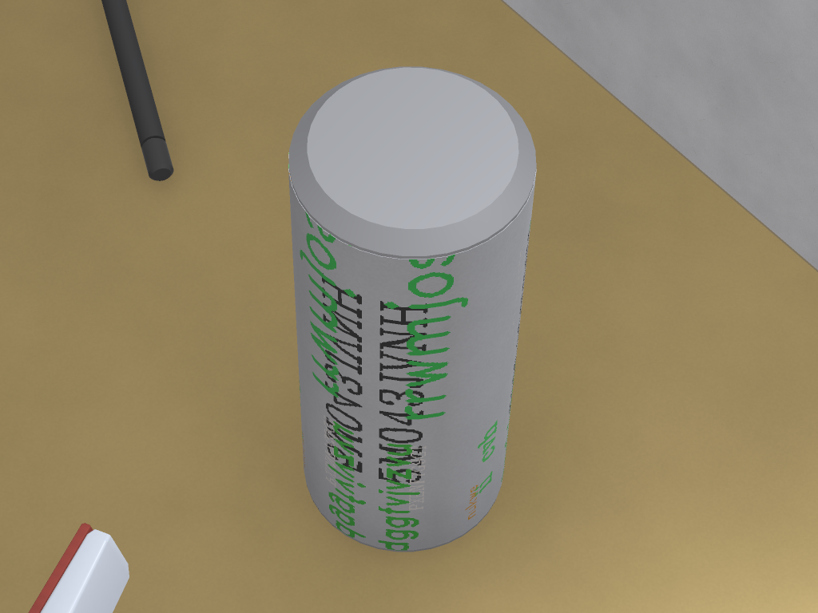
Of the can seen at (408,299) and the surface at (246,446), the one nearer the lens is the can seen at (408,299).
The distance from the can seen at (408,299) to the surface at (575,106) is 7.9 inches.
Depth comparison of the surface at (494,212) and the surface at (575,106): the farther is the surface at (575,106).
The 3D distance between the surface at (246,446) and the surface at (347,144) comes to 5.4 inches.
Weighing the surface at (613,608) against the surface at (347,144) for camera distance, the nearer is the surface at (347,144).
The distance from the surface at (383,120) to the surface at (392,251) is 1.3 inches.
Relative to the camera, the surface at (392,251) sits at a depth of 16.0 inches.
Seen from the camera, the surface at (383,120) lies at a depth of 16.6 inches.
